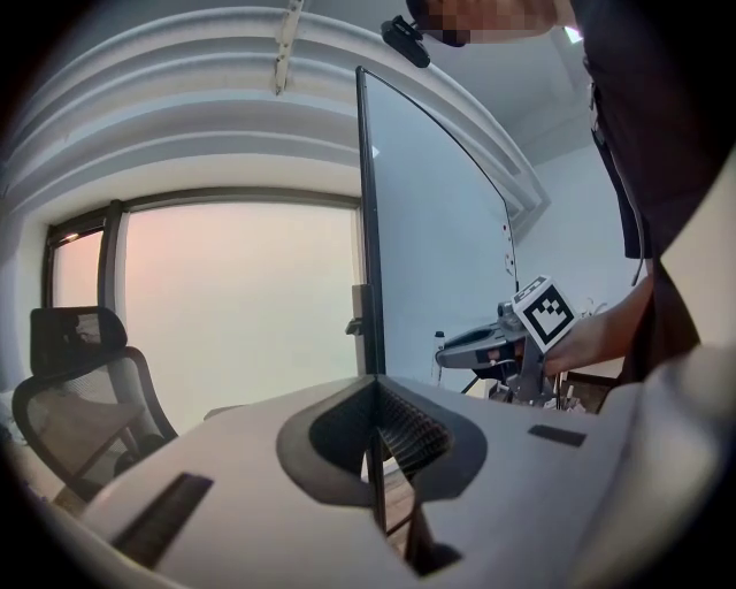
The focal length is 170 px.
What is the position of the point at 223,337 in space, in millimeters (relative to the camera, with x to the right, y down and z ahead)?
(-790, 235, 759)

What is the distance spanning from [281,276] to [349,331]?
0.856 m

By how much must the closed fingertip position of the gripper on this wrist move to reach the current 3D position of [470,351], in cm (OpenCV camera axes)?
(12.7, 2.4, 9.9)

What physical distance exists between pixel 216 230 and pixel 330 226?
677 mm

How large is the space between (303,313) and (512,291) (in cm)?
120.9

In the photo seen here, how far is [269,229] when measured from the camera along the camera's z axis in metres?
0.885

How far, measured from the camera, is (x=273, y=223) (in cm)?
89.3

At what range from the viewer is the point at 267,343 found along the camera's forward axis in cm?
87.2

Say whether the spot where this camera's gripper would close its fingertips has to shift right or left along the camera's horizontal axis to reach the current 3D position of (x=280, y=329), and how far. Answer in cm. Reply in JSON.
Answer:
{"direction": "left", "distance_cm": 52.0}

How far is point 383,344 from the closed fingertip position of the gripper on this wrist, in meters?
0.147

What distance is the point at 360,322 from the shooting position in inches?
8.90

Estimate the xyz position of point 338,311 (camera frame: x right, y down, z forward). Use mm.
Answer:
(-202, 109, 1085)

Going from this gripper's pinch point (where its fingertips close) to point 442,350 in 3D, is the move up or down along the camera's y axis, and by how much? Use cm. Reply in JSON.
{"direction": "down", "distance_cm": 3.2}

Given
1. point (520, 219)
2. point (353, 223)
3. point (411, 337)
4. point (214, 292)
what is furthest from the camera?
point (520, 219)

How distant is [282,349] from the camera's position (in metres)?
0.910

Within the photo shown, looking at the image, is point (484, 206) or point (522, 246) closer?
point (484, 206)

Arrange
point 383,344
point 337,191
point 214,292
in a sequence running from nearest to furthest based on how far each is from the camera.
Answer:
1. point 383,344
2. point 214,292
3. point 337,191

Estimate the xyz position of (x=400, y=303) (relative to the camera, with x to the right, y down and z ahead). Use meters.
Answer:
(0.050, 0.015, 0.285)

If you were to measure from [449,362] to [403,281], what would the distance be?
0.484 feet

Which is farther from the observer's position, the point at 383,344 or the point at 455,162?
the point at 455,162

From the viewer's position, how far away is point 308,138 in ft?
2.181

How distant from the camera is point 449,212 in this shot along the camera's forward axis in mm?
395

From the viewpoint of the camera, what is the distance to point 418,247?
1.028 ft

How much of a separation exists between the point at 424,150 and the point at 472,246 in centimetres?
30.3

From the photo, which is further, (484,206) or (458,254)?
(484,206)

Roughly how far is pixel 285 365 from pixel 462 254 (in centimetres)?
102.8

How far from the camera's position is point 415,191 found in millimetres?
318
